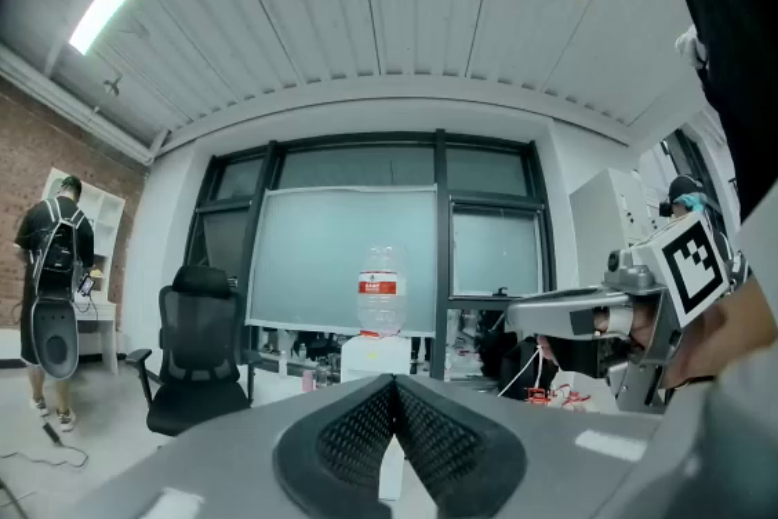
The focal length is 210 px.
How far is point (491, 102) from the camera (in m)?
1.30
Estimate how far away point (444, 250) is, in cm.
148.2
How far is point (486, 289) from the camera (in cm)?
149.4
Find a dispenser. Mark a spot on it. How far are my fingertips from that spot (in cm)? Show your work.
Where the fingertips would meet: pixel (403, 373), depth: about 11.0 cm
Dispenser: pixel (371, 358), depth: about 82.5 cm
Ahead = object depth - fingertip depth = 82.5 - 11.0 = 71.5 cm
Right of the fingertips: about -8.1 cm
Down from the fingertips: about 27.8 cm
Total distance = sqrt(ahead^2 + right^2 + down^2) = sqrt(71.5^2 + (-8.1)^2 + 27.8^2) = 77.1 cm
